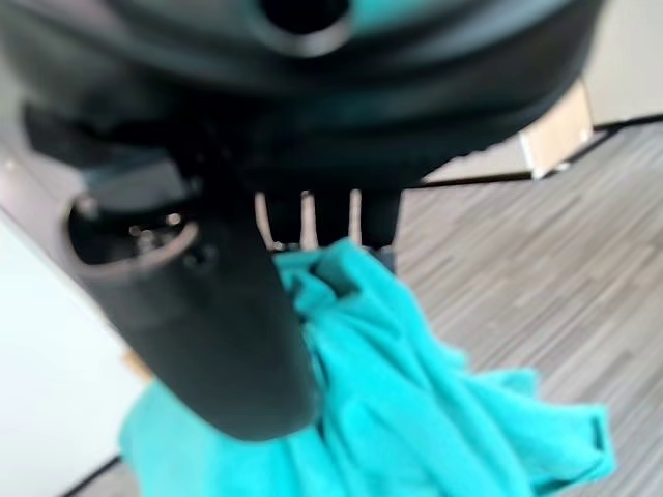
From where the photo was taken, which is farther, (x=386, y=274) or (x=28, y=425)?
(x=28, y=425)

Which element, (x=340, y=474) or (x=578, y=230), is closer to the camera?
(x=340, y=474)

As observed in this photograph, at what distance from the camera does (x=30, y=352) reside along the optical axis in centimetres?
121.6

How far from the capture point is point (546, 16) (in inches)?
1.89

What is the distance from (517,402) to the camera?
0.118 metres

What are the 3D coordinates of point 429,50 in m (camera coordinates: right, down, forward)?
(0.015, -0.032, 0.048)

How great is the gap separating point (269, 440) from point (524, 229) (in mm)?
1394

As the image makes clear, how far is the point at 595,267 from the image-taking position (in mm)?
912

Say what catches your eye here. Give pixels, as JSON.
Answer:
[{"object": "teal cloth", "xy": [414, 405]}]

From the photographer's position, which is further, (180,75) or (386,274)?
(386,274)

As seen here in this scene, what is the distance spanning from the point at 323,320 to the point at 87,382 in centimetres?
164.3

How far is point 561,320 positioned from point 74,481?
196.3 centimetres

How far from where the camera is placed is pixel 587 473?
122 millimetres

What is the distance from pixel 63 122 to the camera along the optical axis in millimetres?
51

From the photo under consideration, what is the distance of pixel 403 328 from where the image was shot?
0.098 m

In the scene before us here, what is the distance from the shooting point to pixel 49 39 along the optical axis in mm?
42

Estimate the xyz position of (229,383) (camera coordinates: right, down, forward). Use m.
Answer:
(-0.022, 0.027, 0.068)
